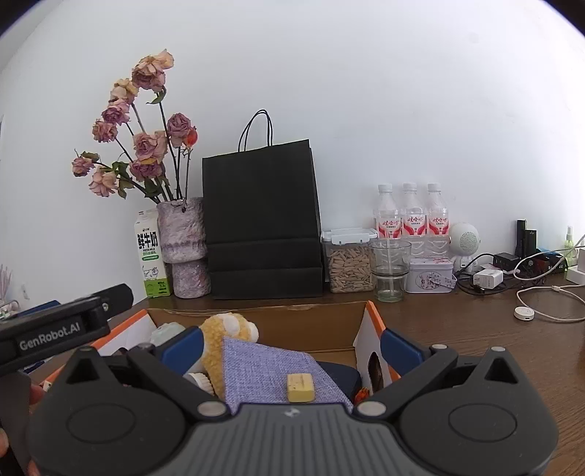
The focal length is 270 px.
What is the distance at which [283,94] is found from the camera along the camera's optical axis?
58.5 cm

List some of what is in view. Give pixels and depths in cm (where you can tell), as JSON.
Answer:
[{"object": "glass", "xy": [389, 269]}, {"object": "cardboard box", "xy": [293, 324], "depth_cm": 34.7}, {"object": "lilac cloth pouch", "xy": [271, 370], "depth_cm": 23.6}, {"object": "yellow tag", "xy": [301, 388], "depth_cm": 19.7}, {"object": "tin", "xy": [430, 276], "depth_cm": 50.3}]

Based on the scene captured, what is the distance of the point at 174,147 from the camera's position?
49.6cm

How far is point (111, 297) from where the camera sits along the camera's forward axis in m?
0.150

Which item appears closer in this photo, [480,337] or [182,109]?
[480,337]

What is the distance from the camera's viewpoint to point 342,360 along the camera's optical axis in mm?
325

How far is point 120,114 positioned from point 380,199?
60.2cm

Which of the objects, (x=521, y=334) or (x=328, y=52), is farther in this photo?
(x=328, y=52)

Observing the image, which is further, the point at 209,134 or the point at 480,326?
the point at 209,134

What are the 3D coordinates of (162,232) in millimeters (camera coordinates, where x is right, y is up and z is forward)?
(-313, 76, 596)

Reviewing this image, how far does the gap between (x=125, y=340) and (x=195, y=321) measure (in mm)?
106

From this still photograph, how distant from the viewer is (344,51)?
20.87 inches

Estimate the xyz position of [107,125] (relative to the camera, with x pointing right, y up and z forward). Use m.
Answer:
(-0.440, 0.328, 0.469)

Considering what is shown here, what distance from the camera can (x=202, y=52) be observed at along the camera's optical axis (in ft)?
1.892

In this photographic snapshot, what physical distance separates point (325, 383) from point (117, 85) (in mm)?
689

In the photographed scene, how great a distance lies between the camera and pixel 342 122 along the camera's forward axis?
0.583 meters

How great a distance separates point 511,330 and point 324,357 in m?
0.296

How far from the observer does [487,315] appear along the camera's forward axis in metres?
0.373
